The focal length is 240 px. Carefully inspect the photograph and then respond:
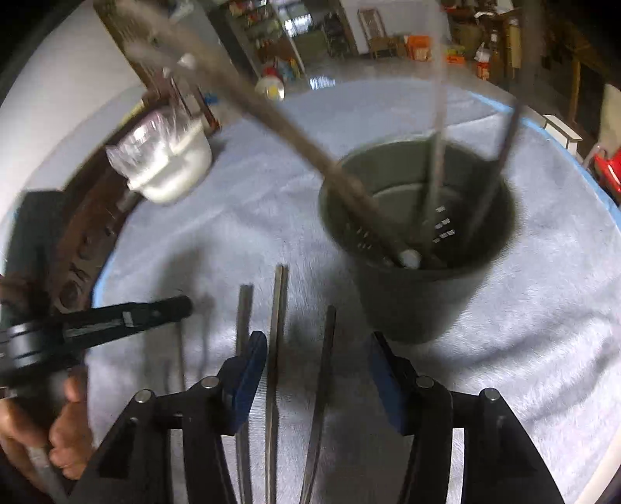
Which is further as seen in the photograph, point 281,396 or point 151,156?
point 151,156

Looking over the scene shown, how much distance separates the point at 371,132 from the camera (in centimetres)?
28.4

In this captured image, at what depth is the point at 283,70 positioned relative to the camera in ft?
9.07

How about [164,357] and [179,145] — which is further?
[179,145]

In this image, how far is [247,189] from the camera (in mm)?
298

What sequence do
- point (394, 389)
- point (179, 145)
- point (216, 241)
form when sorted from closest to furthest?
point (394, 389) → point (216, 241) → point (179, 145)

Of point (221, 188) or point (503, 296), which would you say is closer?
point (503, 296)

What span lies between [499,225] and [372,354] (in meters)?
0.08

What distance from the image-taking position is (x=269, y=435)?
5.55 inches

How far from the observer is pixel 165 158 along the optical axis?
0.948 ft

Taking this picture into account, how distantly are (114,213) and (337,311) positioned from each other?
592mm

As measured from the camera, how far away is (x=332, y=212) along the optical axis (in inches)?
3.82

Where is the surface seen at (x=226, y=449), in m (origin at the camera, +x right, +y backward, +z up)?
(-0.070, -0.142, -0.139)

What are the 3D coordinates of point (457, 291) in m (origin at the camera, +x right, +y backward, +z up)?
(0.051, -0.075, -0.006)

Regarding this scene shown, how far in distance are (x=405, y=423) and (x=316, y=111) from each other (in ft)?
1.55

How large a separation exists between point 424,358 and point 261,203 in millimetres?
233

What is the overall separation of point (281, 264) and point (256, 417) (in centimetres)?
13.1

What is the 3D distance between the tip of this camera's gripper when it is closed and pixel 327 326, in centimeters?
4.4

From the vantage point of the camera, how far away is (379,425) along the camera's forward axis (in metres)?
0.12

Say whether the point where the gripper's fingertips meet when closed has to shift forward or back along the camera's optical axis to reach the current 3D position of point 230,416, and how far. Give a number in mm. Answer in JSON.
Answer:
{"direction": "back", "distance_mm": 60}

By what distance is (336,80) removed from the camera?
2.27 meters

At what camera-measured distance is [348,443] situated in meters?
0.12

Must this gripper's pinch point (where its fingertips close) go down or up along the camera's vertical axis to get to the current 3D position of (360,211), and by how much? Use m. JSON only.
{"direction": "up", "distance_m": 0.064}

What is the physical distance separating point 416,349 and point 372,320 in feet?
0.12

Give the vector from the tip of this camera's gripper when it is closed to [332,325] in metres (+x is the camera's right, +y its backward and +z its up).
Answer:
(0.012, -0.041, -0.002)

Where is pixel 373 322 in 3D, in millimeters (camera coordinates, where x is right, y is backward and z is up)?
(39, -153, -33)

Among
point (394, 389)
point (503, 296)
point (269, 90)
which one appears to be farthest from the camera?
point (269, 90)
